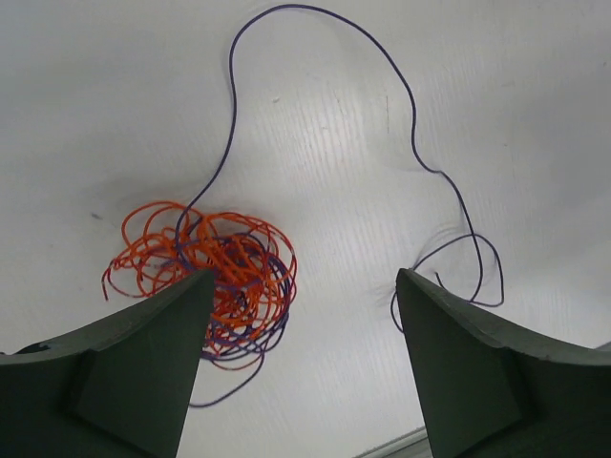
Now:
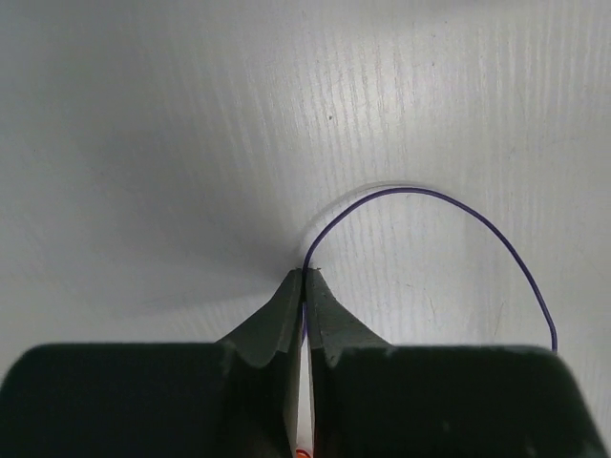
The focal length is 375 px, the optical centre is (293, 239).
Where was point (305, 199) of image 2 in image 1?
[233, 19]
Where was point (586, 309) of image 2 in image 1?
[446, 110]
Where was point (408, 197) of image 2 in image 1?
[297, 17]
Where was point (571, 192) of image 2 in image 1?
[405, 15]
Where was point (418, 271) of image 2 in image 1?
[316, 74]
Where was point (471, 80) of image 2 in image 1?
out of view
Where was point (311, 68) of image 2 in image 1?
out of view
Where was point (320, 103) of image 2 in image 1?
out of view
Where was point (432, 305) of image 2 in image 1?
[333, 104]
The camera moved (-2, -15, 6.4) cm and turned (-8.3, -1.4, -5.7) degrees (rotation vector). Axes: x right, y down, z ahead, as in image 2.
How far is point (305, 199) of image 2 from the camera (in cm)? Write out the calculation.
Same point in image 1: (233, 19)
Lens distortion: small
With the camera's turn undone = (233, 19) rotated by (8.3, 1.4, 5.7) degrees = (264, -66)
Disparity in y = -66 - 199 = -265 px
Pixels from centre = -66 - 239 = -305 px
Depth = (focal length · move down - pixels from centre · move ahead) / disparity = (375 · (-15) - (-305) · 6.4) / (-265) = (-5625 - (-1952)) / (-265) = -3673 / (-265) = 13.9 cm
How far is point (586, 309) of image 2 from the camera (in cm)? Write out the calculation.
Same point in image 1: (446, 110)
Lens distortion: too large to triangulate
Estimated depth ≈ 17.8 cm
